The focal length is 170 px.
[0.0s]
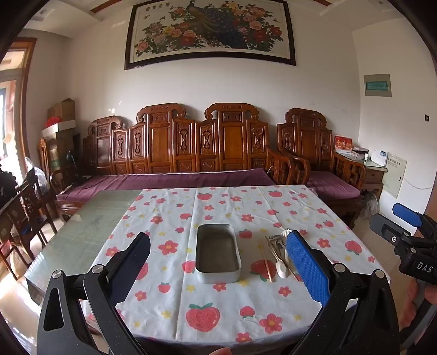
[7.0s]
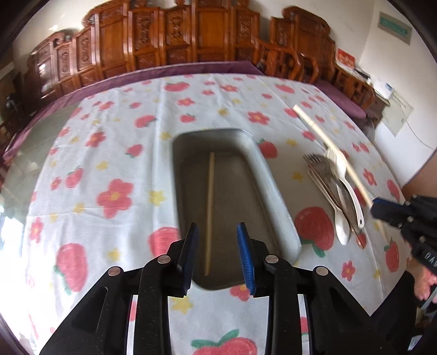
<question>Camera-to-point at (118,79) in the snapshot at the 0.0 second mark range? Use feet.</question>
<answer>4.3 feet</answer>
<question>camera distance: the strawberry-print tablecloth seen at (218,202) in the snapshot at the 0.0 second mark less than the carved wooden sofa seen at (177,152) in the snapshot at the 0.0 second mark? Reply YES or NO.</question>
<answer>YES</answer>
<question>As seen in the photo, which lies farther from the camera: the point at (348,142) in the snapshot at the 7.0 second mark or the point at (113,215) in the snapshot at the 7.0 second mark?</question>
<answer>the point at (348,142) in the snapshot at the 7.0 second mark</answer>
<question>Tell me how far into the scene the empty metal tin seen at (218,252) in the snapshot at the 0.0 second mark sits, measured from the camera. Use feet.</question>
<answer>1.7 feet</answer>
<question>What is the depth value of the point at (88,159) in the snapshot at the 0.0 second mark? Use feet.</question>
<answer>5.0 feet</answer>
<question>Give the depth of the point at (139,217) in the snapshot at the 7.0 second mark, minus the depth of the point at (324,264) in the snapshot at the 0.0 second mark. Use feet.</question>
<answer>0.5 feet</answer>
